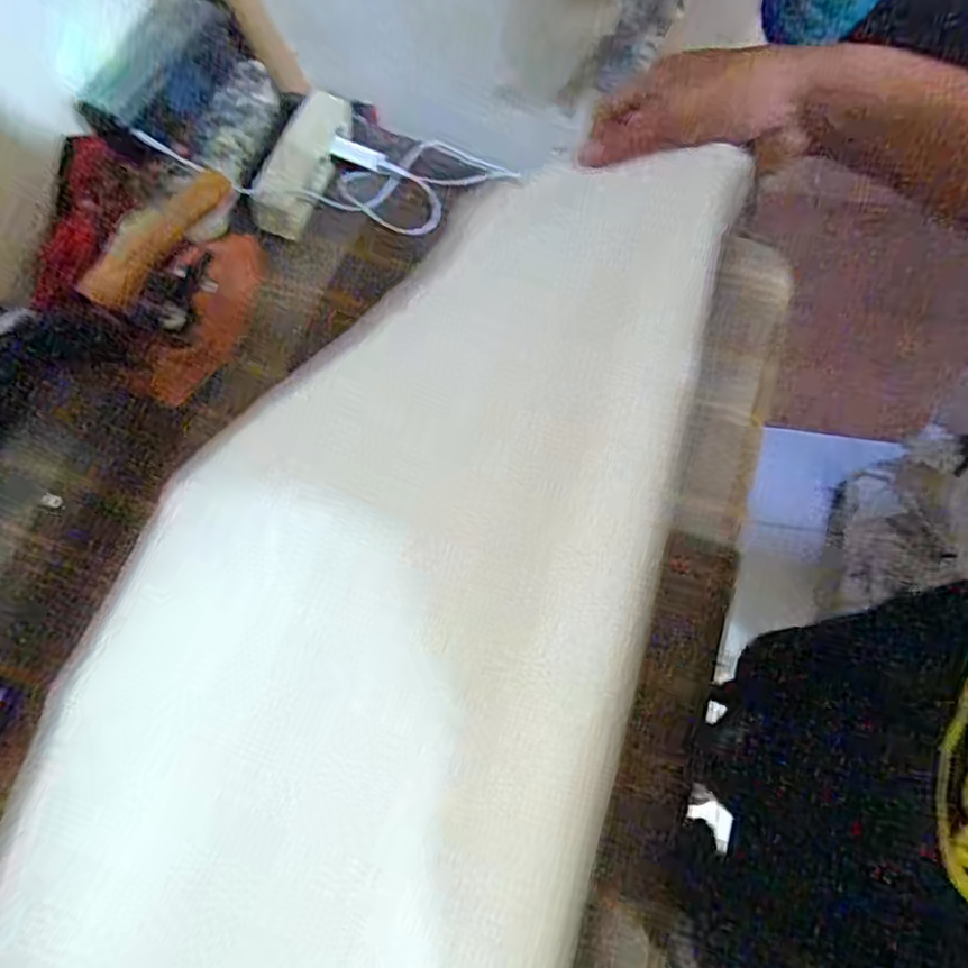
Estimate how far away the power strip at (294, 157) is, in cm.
76.9
